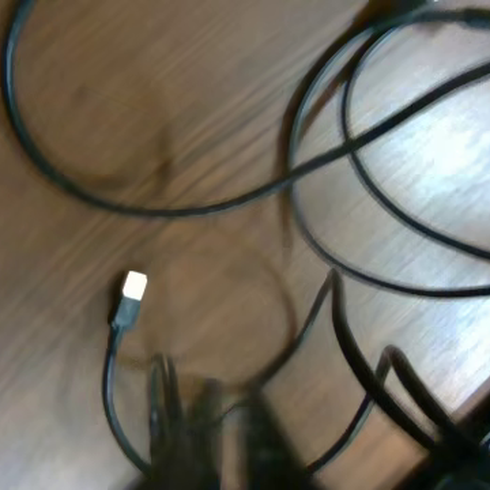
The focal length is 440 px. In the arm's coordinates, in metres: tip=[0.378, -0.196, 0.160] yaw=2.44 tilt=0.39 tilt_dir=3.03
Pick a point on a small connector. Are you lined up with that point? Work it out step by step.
Small connector: pixel (127, 308)
Going straight down, the gripper lands at: (140, 235)
Error right in the picture ≈ -0.010 m
Error up in the picture ≈ -0.042 m
Picture right, in the arm's axes = (cos(yaw), sin(yaw)) = (cos(2.44), sin(2.44)) = (-0.764, 0.645)
Picture up, in the arm's axes = (-sin(yaw), cos(yaw)) = (-0.645, -0.764)
Move = error right × picture right + error up × picture up = -0.010 × (-0.764, 0.645) + (-0.042) × (-0.645, -0.764) = (0.035, 0.026) m
Goal = tip + move = (0.378, -0.196) + (0.035, 0.026) = (0.413, -0.170) m
Length of the move = √(0.035² + 0.026²) = 0.044 m
Lined up (within 0.02 m)? 0.044 ≥ 0.02, so no
